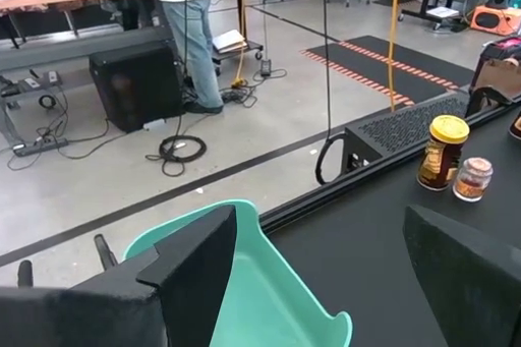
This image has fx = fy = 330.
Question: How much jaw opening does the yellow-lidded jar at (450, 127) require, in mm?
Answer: The yellow-lidded jar at (450, 127): about 47mm.

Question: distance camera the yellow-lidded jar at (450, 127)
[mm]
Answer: Maybe 455mm.

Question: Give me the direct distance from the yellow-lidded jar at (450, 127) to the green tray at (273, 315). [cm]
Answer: About 33.8cm apart.

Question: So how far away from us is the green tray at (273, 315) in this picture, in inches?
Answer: Roughly 13.8in.

